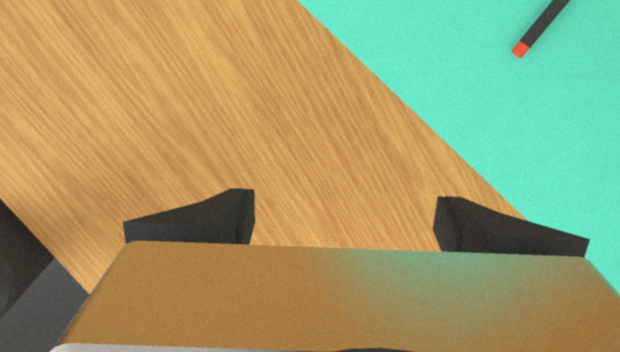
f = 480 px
- From this vantage point, how far off is the pen at (553,10), in cm? Answer in JSON.
- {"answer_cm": 29.9}
- Would you say pixel (66,80) lies more than 70 centimeters from where the camera is? Answer in JSON.
- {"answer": false}
- What's the depth of pixel (602,316) in this frame, in cm? Answer in JSON.
- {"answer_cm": 8.4}
- Measure the straight-line distance from the pen at (553,10) to pixel (573,134). Answer in cm. Answer in JSON.
- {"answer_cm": 9.1}
- Find the difference in distance from the camera, pixel (570,92) versus pixel (268,300). Answer in cm. Answer in JSON.
- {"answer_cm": 24.2}
- depth of pixel (24,174)
Answer in cm. Answer in JSON.
- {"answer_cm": 34.5}
- Where along the depth axis is pixel (82,163), counting from the camera, in cm? Answer in JSON.
- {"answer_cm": 34.3}
